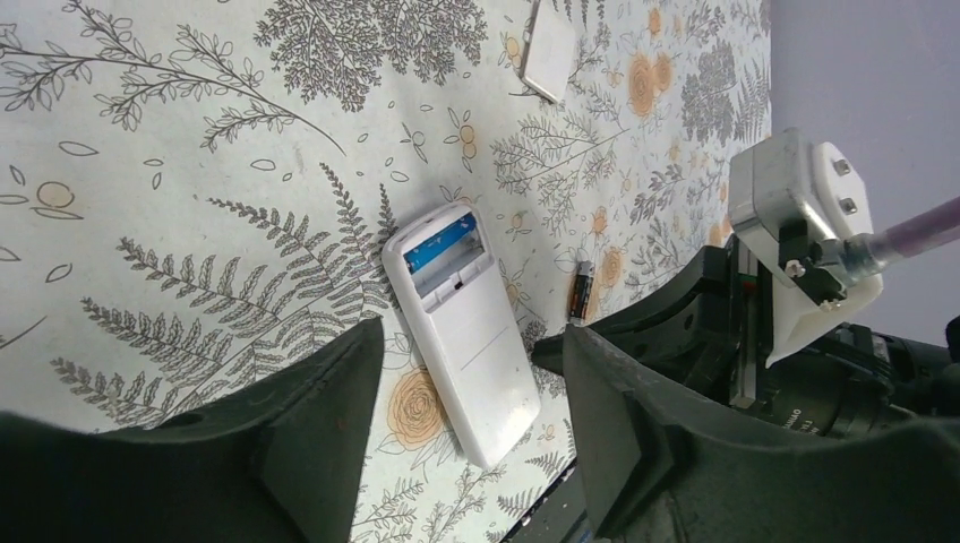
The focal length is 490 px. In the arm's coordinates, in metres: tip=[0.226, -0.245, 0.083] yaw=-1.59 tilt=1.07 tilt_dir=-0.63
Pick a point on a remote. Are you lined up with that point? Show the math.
Remote: at (464, 334)
Where the gripper would land if lowered vertically: (344, 313)
Offset right in the picture: about 0.052 m
Offset up in the picture: about -0.013 m
Picture right, in the arm's axes = (cos(yaw), sin(yaw)) = (cos(-1.59), sin(-1.59)) = (-0.019, -1.000)
Picture up, in the arm's axes = (-sin(yaw), cos(yaw)) = (1.000, -0.019)
Move = offset right * picture right + offset up * picture up = 0.052 * (-0.019, -1.000) + (-0.013) * (1.000, -0.019) = (-0.014, -0.052) m
Target = tip + move = (0.226, -0.245) + (-0.014, -0.052) = (0.212, -0.297) m
Length of the move = sqrt((-0.014)^2 + (-0.052)^2) = 0.054 m
Lined up (within 0.02 m)? 0.054 >= 0.02, so no
